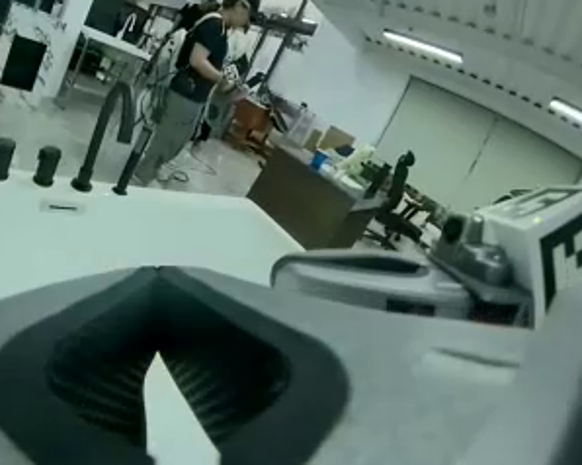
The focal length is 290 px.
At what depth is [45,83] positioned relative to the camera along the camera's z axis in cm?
146.4

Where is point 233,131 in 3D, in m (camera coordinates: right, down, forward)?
(-0.807, -1.493, 4.278)

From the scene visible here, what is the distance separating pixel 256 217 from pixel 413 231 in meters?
3.109

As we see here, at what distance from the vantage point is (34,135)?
54.36 inches

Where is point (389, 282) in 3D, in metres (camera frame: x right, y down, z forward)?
(0.054, 0.028, 0.178)

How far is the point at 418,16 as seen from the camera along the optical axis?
3.346m

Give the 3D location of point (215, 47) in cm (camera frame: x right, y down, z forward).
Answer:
(-36.5, -104.2, 143.5)

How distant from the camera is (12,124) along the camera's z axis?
4.200 feet

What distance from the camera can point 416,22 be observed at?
3406 millimetres

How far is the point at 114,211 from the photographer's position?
64.4 cm

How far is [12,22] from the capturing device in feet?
3.238

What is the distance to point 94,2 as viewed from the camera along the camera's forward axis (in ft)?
5.881

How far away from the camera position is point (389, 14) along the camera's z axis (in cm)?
351.6

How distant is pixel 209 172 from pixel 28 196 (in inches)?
97.55
